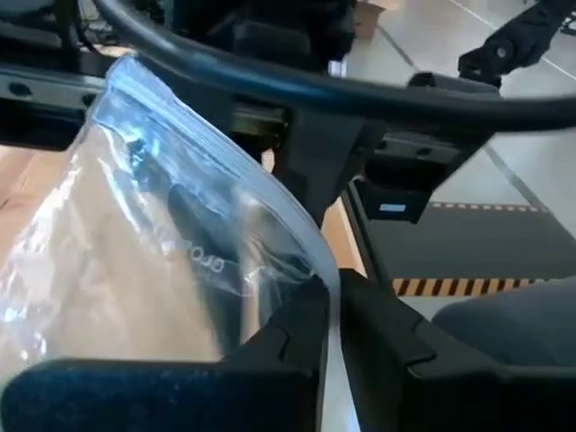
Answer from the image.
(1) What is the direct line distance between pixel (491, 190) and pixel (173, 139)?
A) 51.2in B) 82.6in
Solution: B)
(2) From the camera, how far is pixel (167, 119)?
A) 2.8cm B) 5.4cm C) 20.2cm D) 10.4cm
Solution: D)
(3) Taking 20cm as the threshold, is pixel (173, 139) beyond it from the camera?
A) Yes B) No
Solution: B)
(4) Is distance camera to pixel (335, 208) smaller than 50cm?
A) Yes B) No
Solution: A)
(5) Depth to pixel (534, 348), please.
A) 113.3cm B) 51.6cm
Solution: B)
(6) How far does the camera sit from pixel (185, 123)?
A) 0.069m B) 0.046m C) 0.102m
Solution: C)
